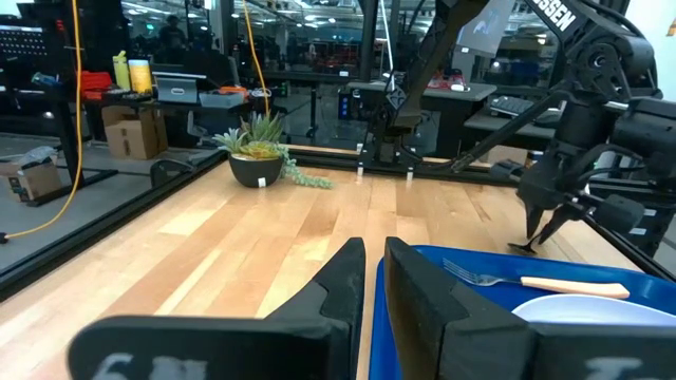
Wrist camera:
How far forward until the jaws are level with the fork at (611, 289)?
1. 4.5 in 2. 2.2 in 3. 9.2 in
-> 3. 9.2 in
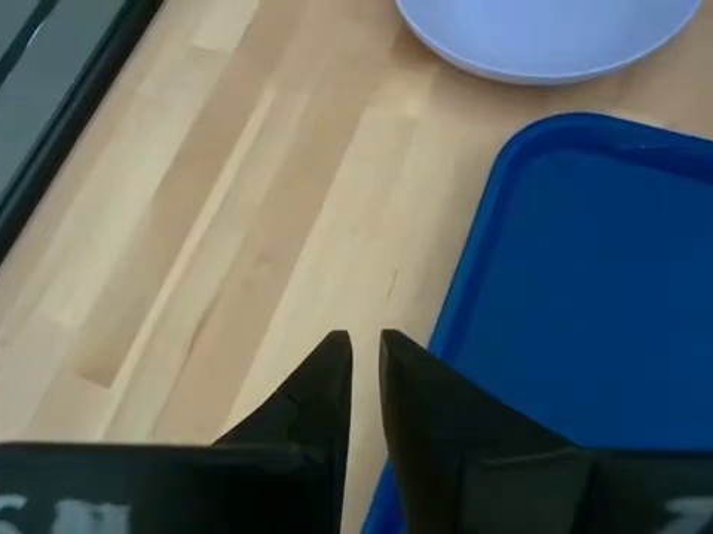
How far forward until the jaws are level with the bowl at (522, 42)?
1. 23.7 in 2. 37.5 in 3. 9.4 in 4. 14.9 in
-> 4. 14.9 in
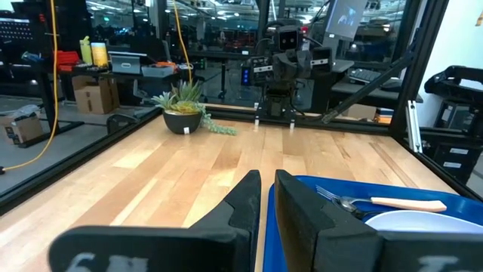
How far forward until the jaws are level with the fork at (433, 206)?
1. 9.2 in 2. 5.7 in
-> 1. 9.2 in
